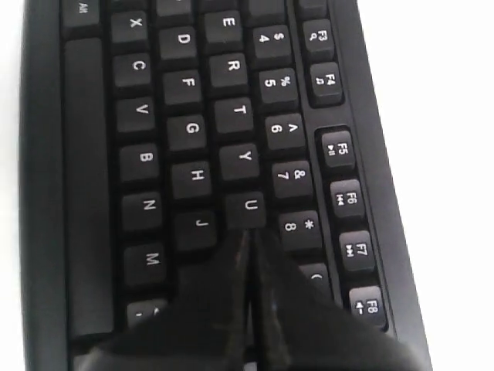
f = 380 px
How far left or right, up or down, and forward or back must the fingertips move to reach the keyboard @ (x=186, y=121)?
24 millimetres left, then 40 millimetres up, then 45 millimetres forward
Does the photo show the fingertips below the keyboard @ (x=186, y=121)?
yes
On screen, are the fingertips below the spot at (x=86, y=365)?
no
